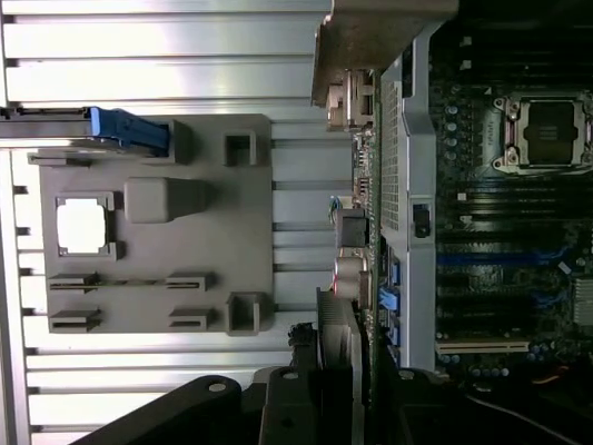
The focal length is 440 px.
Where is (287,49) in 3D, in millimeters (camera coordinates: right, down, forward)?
(-8, -162, 408)

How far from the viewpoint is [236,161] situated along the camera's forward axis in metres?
0.401

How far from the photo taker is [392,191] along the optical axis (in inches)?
11.80

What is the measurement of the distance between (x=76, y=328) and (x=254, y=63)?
0.295 meters

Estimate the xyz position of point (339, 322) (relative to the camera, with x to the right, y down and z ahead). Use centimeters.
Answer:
(1.4, 3.1, 13.6)

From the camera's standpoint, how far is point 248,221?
422 mm

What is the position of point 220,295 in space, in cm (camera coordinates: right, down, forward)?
(-7.3, 7.0, 42.8)

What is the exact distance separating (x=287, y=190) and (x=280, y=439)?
0.350 m

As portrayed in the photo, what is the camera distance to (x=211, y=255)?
1.395 feet

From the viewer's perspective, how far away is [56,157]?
37.7cm

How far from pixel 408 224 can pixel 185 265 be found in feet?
0.809

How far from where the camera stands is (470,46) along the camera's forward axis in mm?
380

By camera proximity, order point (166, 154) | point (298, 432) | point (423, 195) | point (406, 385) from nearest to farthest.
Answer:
1. point (298, 432)
2. point (406, 385)
3. point (423, 195)
4. point (166, 154)

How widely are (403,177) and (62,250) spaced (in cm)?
32.4

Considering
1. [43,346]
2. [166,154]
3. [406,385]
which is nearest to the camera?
[406,385]

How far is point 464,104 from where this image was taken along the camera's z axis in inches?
15.39

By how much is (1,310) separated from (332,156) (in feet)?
1.185

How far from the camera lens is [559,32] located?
38.1 cm

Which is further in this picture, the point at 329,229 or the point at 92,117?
the point at 329,229

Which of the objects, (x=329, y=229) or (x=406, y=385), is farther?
(x=329, y=229)

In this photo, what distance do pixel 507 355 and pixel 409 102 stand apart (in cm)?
28.1

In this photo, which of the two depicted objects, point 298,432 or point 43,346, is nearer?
point 298,432

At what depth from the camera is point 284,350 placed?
0.436m
